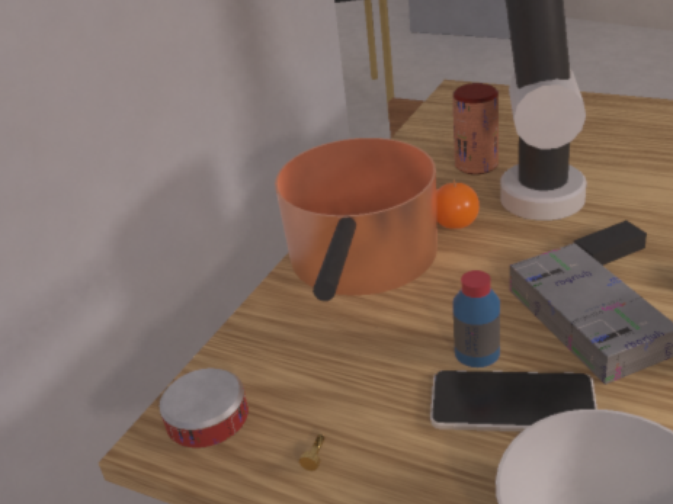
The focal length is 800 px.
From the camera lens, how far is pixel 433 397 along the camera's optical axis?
0.81 m

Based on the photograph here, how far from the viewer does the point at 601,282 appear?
0.88 metres

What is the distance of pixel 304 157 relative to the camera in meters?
1.06

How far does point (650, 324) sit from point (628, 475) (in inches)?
7.29

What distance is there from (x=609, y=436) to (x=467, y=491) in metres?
0.14

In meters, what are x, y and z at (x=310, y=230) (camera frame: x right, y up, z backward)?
(-0.030, 0.026, -0.941)

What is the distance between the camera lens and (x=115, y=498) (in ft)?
3.92

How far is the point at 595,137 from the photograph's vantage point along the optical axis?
49.00 inches

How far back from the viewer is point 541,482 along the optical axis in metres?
0.69

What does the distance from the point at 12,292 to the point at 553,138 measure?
0.68 metres

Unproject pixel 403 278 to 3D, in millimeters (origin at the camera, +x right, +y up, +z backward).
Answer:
(82, -32, -975)

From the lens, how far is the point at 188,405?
0.80 metres

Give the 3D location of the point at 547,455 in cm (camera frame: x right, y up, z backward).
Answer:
(18.6, -17.9, -70.1)

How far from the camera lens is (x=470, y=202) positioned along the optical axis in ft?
3.41

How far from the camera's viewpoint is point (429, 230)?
978 mm
